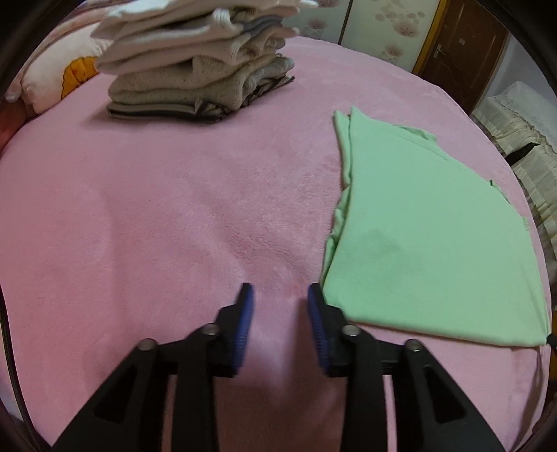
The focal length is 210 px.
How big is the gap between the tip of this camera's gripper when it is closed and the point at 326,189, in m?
0.081

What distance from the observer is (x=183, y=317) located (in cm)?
9.8

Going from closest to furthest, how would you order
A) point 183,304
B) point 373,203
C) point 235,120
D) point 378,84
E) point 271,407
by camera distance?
point 271,407, point 183,304, point 373,203, point 235,120, point 378,84

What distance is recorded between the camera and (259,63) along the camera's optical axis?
0.204 meters

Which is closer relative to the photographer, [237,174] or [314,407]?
[314,407]

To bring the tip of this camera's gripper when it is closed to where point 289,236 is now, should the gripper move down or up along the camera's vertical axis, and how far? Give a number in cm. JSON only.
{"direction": "up", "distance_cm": 3.4}

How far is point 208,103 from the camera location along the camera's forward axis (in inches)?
7.36

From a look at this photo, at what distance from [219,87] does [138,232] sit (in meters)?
0.170

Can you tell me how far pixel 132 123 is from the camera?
0.597 feet

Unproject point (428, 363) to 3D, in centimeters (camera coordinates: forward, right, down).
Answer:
(5.3, 5.5, 4.7)

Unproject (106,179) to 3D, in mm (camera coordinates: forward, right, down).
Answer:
(138, -149, -49)

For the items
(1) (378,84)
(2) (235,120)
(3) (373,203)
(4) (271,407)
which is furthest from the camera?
(1) (378,84)

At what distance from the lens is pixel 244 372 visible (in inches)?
3.46

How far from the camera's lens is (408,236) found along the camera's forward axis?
0.136 meters

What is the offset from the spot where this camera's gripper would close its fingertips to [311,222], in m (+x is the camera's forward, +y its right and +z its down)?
(0.005, 0.022, -0.044)

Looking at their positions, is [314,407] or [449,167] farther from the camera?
[449,167]

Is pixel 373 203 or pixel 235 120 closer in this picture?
pixel 373 203

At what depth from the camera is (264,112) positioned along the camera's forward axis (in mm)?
207

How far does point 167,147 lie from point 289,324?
17.2 centimetres

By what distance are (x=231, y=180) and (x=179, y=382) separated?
129 millimetres

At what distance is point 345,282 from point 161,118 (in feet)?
0.789

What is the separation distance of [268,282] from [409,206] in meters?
0.131

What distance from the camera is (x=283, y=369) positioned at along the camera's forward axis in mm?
91

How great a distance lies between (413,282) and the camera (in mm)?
118

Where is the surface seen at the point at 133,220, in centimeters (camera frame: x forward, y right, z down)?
(12.2, -9.8, -1.0)

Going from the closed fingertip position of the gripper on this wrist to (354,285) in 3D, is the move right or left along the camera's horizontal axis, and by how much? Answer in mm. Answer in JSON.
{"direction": "right", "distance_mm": 45}

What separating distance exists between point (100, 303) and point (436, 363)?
0.170 meters
